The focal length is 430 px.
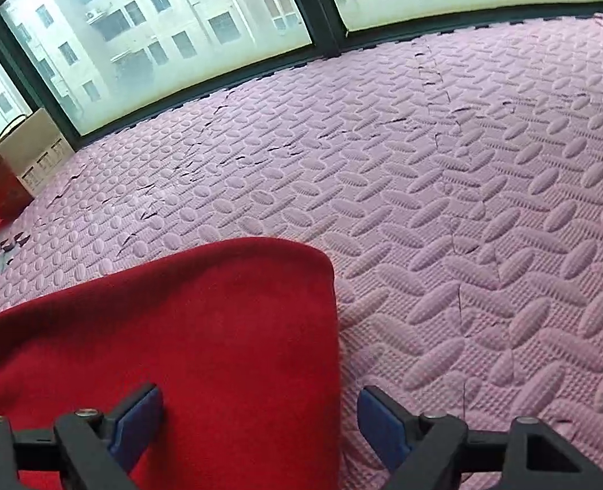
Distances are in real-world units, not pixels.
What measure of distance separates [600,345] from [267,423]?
0.481ft

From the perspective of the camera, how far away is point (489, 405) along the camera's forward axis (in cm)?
15.3

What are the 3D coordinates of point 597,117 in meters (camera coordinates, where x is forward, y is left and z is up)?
(0.274, -0.242, 0.109)

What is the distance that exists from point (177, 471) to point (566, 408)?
0.149 metres

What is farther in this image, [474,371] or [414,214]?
[414,214]

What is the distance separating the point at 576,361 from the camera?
0.150 m

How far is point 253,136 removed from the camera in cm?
46.0

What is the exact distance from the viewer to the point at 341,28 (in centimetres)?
61.4

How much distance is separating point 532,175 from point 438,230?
83 millimetres

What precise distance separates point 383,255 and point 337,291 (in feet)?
0.117

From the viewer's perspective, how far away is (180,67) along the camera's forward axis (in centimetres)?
72.2

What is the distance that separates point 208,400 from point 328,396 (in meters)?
0.042

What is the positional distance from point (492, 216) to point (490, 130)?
109 mm

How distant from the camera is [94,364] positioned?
0.533 feet

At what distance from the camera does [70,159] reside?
787 millimetres

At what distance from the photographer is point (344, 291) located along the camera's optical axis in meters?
0.233

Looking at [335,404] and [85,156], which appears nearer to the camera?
[335,404]

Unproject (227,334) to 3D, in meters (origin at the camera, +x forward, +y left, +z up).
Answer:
(0.157, 0.028, -0.034)

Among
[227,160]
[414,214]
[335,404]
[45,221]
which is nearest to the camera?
[335,404]

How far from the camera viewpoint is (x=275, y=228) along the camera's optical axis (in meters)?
0.307

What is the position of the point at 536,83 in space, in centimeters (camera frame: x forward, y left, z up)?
(34.6, -22.8, 15.9)

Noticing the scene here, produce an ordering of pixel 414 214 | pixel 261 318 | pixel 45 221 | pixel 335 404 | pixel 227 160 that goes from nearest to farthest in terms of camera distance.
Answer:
1. pixel 335 404
2. pixel 261 318
3. pixel 414 214
4. pixel 227 160
5. pixel 45 221
